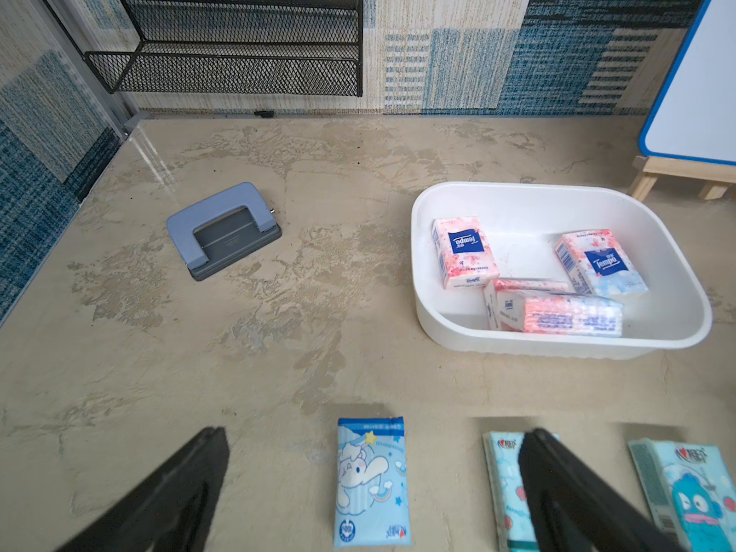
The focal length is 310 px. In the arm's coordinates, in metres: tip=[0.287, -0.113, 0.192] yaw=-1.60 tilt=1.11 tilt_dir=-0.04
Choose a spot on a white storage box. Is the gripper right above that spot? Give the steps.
White storage box: pixel (526, 213)
Where the gripper would land: (369, 480)
Gap right in the image ≈ 0.169 m
Gap up in the image ≈ 0.231 m
Image right, in the arm's axes = (cos(yaw), sin(yaw)) = (cos(-1.60), sin(-1.60)) = (-0.029, -1.000)
Image up, in the arm's axes = (-sin(yaw), cos(yaw)) = (1.000, -0.029)
Move = gap right × image right + gap up × image up = 0.169 × (-0.029, -1.000) + 0.231 × (1.000, -0.029) = (0.226, -0.176) m
New position = tip + move = (0.287, -0.113) + (0.226, -0.176) = (0.513, -0.289) m
Length of the move = √(0.226² + (-0.176)²) = 0.286 m
Lined up (within 0.02 m)? 0.286 ≥ 0.02, so no
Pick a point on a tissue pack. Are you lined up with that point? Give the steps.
Tissue pack: pixel (468, 267)
Where the gripper would land: (369, 480)
Gap right in the image ≈ 0.094 m
Gap up in the image ≈ 0.165 m
Image right, in the arm's axes = (cos(yaw), sin(yaw)) = (cos(-1.60), sin(-1.60)) = (-0.029, -1.000)
Image up, in the arm's axes = (-sin(yaw), cos(yaw)) = (1.000, -0.029)
Move = gap right × image right + gap up × image up = 0.094 × (-0.029, -1.000) + 0.165 × (1.000, -0.029) = (0.162, -0.099) m
New position = tip + move = (0.287, -0.113) + (0.162, -0.099) = (0.449, -0.212) m
Length of the move = √(0.162² + (-0.099)²) = 0.190 m
Lined up (within 0.02 m)? 0.190 ≥ 0.02, so no
